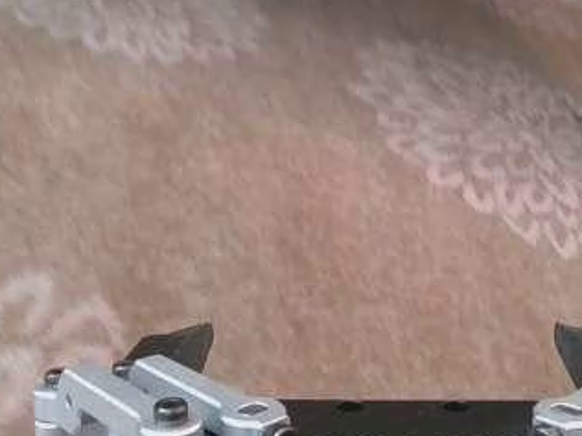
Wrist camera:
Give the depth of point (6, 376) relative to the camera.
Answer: about 0.384 m
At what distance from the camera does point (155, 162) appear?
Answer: about 0.560 m
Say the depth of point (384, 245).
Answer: about 0.576 m
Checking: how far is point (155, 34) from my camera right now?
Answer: about 0.722 m
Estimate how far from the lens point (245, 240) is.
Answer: about 0.526 m
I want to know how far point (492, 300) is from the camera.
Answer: about 0.567 m
